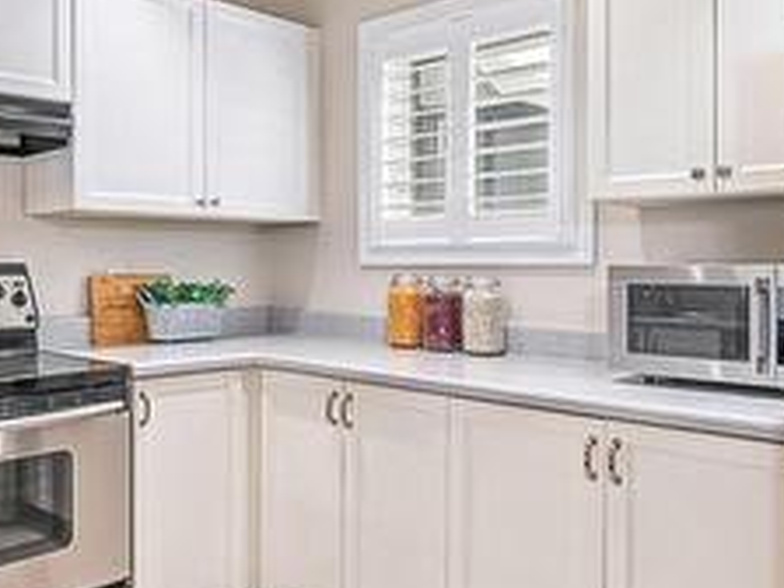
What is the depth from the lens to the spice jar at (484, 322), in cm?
271.7
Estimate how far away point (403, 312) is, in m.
2.945
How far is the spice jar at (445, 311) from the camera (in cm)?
284.8
